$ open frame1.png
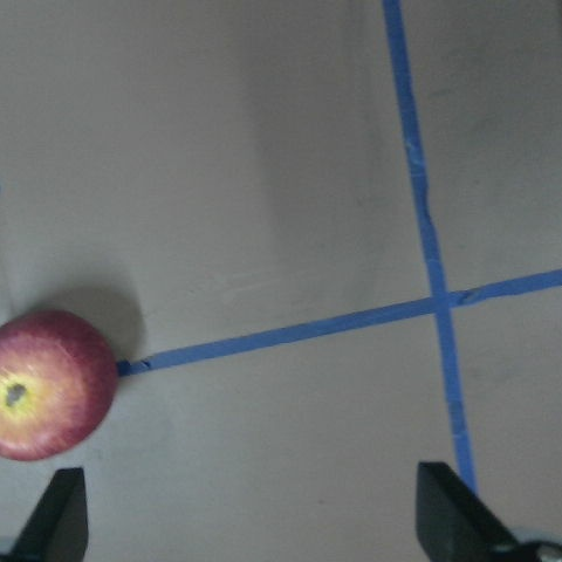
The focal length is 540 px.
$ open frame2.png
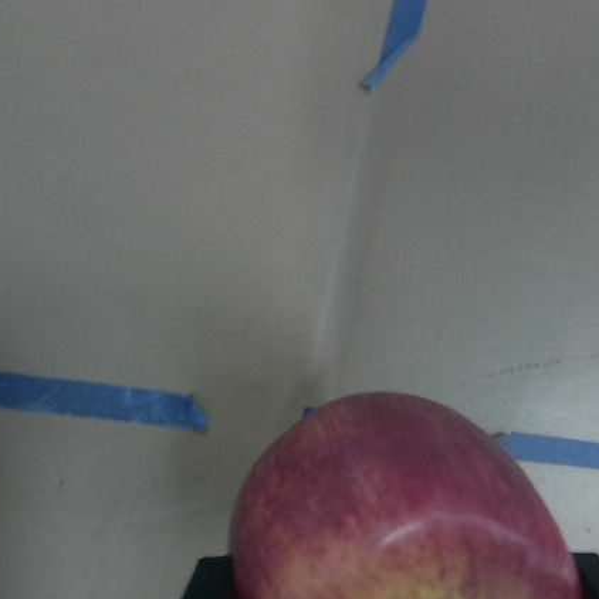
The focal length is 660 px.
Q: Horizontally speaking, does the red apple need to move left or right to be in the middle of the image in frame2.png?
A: Left.
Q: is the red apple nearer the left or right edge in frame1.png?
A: Left.
